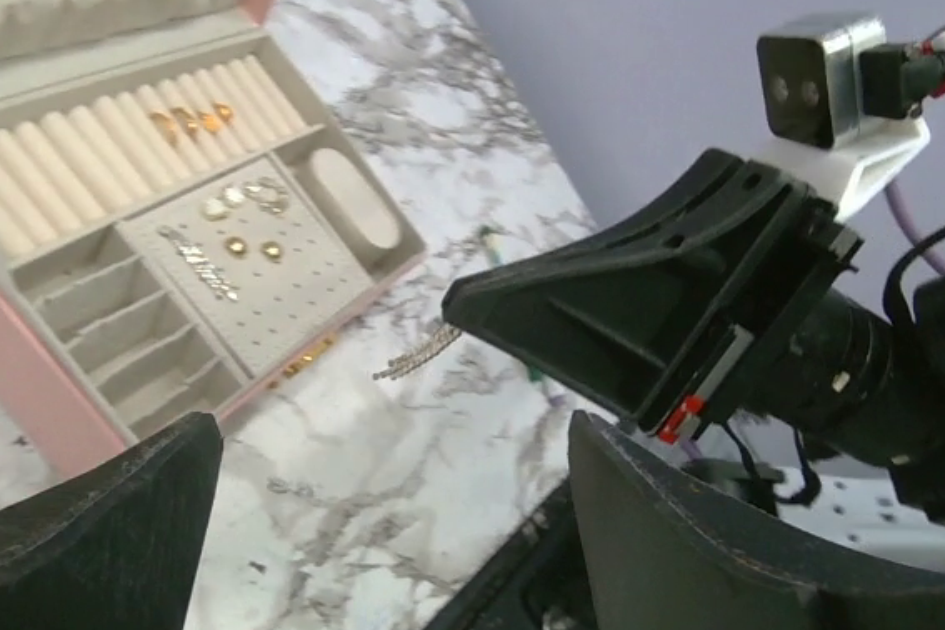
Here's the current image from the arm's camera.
Relative to the gripper, the pink jewellery box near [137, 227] is on the left.
Along the tool axis, the pink jewellery box sits beyond the tool tip by 0.181 metres.
